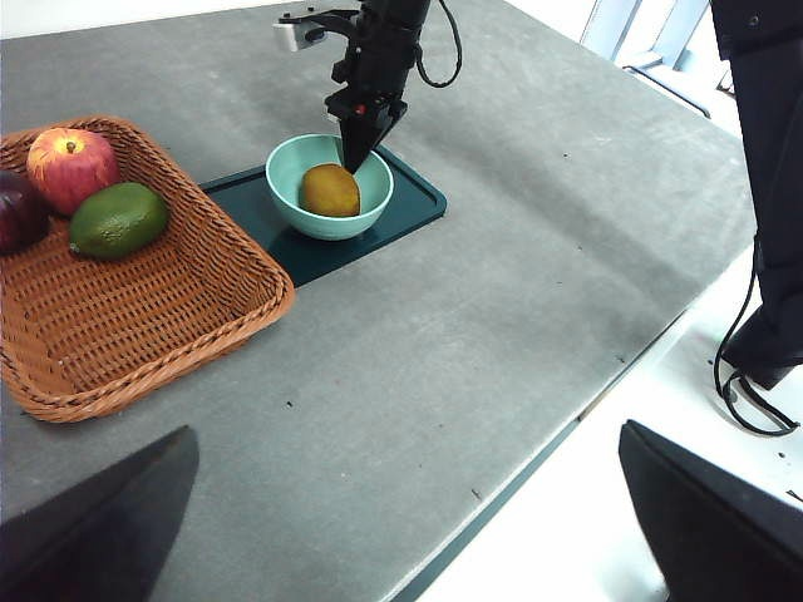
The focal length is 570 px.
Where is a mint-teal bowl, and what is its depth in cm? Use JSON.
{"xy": [299, 153], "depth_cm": 57.2}
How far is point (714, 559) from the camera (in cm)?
8.9
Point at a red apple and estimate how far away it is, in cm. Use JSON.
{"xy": [70, 162], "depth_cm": 46.5}
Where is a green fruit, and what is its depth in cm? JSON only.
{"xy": [123, 216], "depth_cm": 46.3}
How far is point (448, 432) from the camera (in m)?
0.458
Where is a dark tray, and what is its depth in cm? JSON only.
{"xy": [417, 203], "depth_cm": 64.8}
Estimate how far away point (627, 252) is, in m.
0.677
